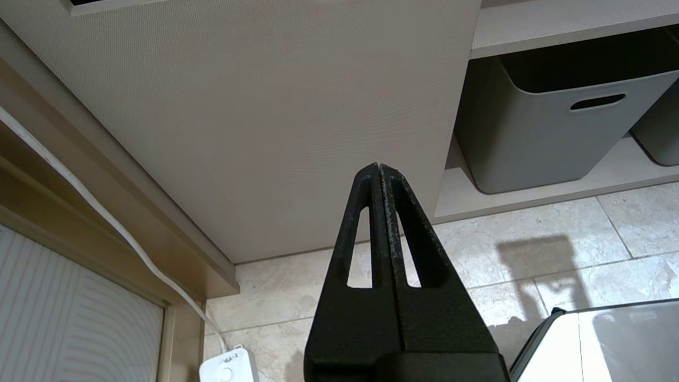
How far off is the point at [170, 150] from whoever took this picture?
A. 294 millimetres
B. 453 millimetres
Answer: B
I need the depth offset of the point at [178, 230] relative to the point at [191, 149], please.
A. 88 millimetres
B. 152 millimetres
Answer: A
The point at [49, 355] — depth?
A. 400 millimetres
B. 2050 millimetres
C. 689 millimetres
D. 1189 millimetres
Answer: A
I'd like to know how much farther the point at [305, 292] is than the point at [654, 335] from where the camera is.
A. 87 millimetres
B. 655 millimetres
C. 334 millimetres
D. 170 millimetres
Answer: C
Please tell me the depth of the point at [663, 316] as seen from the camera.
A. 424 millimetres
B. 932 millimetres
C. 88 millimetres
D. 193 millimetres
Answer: A
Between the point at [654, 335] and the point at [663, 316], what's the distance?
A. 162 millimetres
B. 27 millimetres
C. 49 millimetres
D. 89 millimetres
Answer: B
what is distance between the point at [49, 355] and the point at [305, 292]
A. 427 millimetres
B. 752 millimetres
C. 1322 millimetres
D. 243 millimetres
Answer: A
